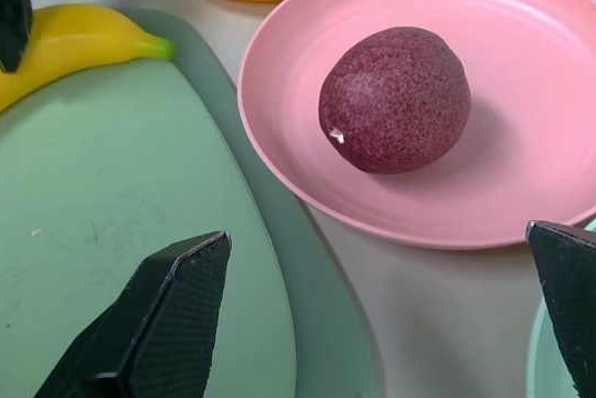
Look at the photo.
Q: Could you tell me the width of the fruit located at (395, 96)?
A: Roughly 62 mm.
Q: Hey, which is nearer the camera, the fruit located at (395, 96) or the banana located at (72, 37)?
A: The fruit.
